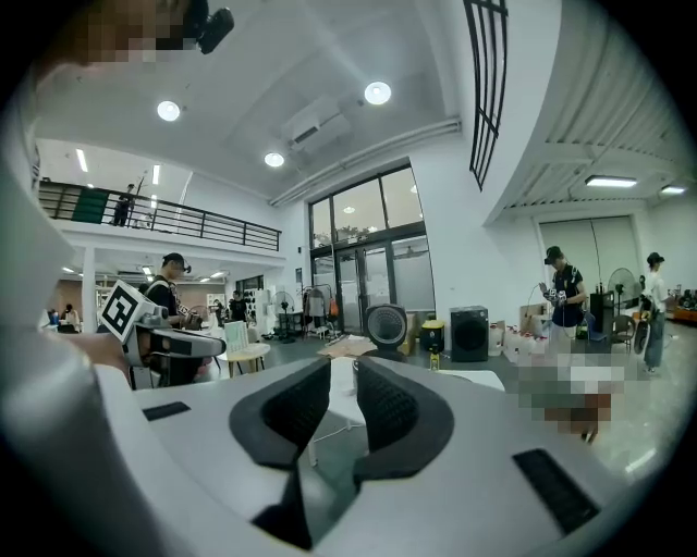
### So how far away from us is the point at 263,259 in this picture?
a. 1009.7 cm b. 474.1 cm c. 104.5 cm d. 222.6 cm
b

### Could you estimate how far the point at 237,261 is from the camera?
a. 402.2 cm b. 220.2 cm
a

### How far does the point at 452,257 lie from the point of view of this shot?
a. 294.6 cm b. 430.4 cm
a

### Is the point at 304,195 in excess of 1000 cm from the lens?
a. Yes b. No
b

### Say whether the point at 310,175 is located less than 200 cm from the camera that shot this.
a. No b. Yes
a

